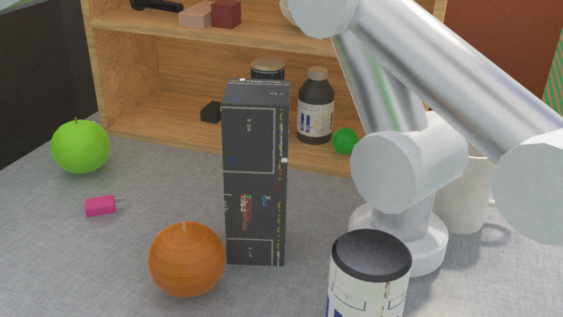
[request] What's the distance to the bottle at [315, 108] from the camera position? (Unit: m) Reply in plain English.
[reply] The z-distance from the camera to the bottle at [315, 108] is 0.83 m.
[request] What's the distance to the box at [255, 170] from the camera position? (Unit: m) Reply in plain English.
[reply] The z-distance from the camera to the box at [255, 170] is 0.56 m.
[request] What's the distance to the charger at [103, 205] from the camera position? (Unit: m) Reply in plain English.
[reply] The z-distance from the camera to the charger at [103, 205] is 0.70 m.
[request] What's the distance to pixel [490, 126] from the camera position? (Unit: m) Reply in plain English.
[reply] The z-distance from the camera to pixel [490, 126] is 0.47 m.
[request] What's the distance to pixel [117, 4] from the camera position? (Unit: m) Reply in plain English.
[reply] The z-distance from the camera to pixel [117, 4] is 0.87 m.
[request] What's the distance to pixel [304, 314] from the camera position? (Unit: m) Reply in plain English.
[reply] The z-distance from the camera to pixel [304, 314] is 0.56 m.
